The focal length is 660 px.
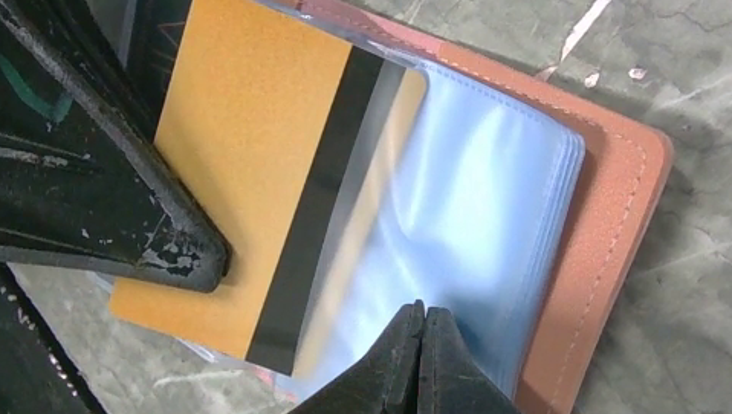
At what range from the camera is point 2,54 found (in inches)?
5.83

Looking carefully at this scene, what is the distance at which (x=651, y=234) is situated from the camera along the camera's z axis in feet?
0.414

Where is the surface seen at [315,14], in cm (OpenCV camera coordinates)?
(-1.2, -4.8, 16.9)

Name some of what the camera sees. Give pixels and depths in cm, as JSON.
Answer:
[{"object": "glossy light blue sleeve", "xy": [479, 226], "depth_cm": 14.0}]

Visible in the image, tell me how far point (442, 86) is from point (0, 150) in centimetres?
9.4

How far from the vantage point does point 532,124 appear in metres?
0.131

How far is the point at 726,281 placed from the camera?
11.9cm

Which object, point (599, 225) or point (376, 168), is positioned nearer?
point (599, 225)

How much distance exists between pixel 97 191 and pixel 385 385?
0.304 ft

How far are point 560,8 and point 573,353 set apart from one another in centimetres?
7.1

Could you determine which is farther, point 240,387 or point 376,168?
point 240,387

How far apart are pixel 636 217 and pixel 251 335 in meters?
0.099

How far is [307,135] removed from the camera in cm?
15.5

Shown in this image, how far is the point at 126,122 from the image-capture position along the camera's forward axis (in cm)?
15.3

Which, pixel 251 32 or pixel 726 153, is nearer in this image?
pixel 726 153

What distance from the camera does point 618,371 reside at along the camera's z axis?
133 mm

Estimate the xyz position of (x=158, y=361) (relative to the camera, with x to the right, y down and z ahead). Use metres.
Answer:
(-0.067, 0.050, 0.223)

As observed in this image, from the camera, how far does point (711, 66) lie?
11.7cm
